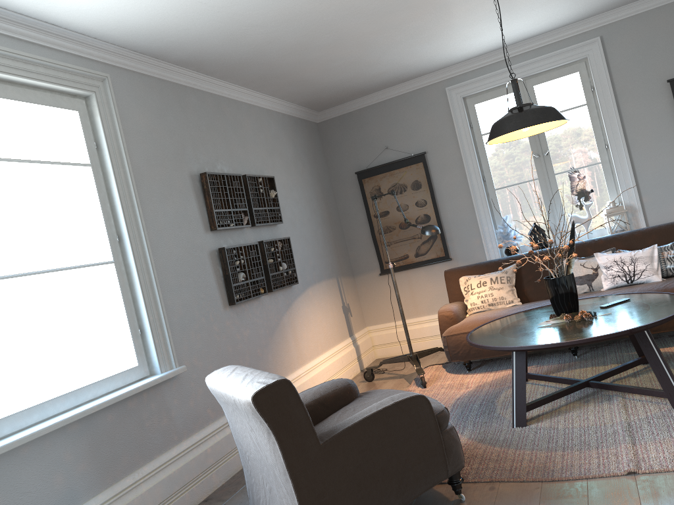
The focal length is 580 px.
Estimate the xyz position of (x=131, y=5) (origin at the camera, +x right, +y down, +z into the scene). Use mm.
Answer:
(-1083, -1286, 3084)

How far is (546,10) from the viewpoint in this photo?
4760 millimetres

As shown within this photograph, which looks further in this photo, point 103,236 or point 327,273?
point 327,273

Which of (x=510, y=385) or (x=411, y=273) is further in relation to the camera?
(x=411, y=273)

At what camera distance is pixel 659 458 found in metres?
2.55

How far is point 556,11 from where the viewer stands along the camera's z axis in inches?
190

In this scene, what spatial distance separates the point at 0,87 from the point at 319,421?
7.48ft

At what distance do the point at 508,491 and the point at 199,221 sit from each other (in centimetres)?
256

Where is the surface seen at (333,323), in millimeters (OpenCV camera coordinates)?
(-35, 719, 5626)

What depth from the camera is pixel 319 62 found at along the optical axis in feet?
15.4

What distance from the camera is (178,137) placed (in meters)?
4.02

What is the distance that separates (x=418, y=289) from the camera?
241 inches

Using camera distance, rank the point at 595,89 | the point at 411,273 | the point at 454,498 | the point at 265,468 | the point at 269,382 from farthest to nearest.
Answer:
the point at 411,273 → the point at 595,89 → the point at 454,498 → the point at 265,468 → the point at 269,382

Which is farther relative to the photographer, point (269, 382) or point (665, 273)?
point (665, 273)

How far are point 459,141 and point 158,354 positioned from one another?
3.71 meters

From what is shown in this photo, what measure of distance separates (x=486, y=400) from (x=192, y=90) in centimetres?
303

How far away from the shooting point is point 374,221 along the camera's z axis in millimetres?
6195

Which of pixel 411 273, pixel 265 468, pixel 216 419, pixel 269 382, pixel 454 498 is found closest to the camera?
pixel 269 382

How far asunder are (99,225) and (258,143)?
1942 mm

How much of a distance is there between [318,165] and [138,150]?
276 centimetres

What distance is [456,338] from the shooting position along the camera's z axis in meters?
4.68

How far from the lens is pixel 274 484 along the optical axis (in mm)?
2410

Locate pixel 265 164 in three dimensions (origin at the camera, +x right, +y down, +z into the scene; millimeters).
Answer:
(-623, -739, 5089)
